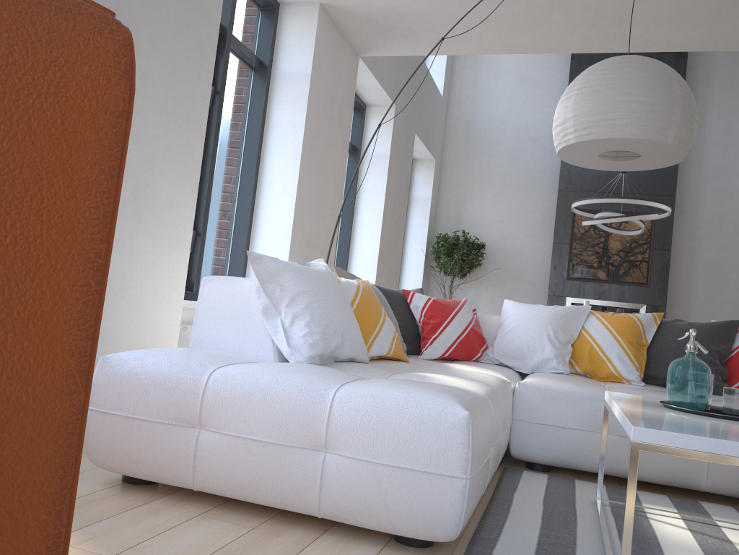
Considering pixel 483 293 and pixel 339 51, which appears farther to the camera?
pixel 483 293

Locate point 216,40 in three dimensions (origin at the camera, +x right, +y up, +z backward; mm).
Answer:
(-874, 1351, -3647)

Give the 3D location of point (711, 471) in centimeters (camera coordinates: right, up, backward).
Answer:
(145, -82, -271)

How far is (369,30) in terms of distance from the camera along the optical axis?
17.6 feet

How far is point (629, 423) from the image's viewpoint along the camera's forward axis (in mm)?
1548

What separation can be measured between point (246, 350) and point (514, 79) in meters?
8.22

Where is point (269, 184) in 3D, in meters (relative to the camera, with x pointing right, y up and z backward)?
(-0.77, 0.72, -4.94)

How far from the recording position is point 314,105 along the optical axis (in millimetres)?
5033

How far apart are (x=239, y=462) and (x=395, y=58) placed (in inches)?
233

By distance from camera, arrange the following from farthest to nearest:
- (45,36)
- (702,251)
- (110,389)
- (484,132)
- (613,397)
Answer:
(484,132) > (702,251) > (613,397) > (110,389) > (45,36)

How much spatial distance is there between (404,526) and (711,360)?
229cm

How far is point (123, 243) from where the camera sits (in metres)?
3.06

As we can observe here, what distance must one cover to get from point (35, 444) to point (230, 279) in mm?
2233

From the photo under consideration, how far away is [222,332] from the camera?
252 centimetres

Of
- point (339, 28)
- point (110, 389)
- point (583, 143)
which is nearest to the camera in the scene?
point (110, 389)

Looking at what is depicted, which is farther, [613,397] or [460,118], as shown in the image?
[460,118]

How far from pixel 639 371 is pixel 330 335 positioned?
72.1 inches

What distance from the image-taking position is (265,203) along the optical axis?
194 inches

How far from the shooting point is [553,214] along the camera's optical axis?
9.21 meters

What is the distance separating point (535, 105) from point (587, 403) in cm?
739

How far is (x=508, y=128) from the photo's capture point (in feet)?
31.2

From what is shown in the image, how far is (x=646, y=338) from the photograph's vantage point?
3489mm
